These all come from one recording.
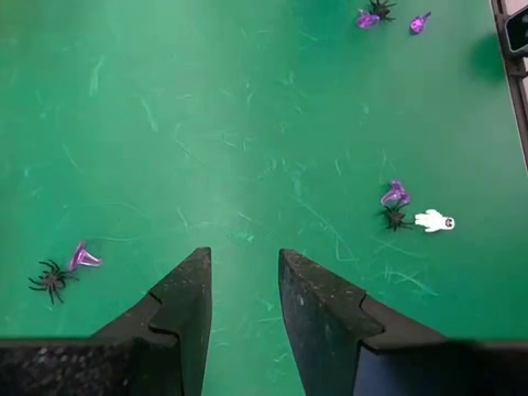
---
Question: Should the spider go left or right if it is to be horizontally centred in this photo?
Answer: Right.

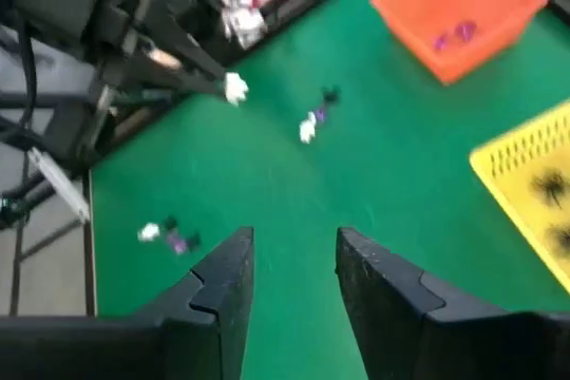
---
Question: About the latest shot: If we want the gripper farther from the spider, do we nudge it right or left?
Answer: Left.

